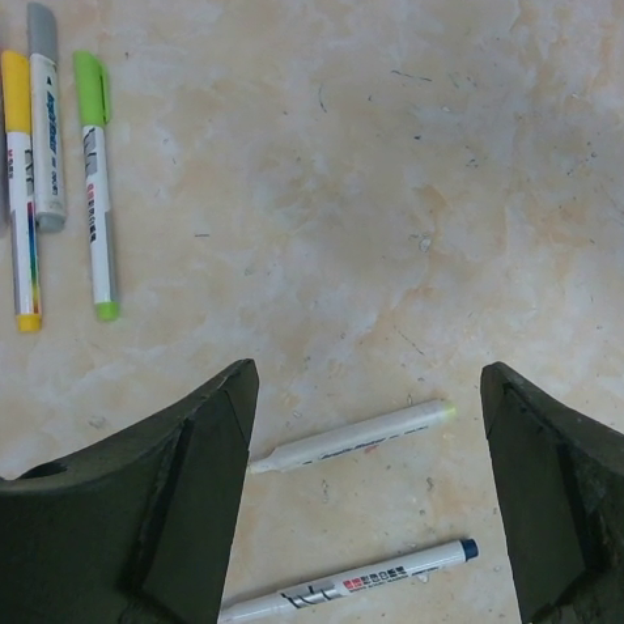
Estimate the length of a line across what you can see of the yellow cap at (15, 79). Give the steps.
Actual size ≈ 4.1 cm
Endpoints: (15, 52), (17, 131)
Size in the image = √((17 - 15)² + (131 - 52)²) = 79 px
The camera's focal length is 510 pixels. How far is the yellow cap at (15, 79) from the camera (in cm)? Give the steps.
Distance = focal length × actual size / size in the image = 510 × 4.1 / 79 = 26.5 cm
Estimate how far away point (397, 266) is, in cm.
28.0
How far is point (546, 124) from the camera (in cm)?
30.7
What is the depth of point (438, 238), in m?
0.286
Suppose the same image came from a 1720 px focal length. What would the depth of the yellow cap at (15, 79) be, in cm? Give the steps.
Distance = focal length × actual size / size in the image = 1720 × 4.1 / 79 = 89.3 cm
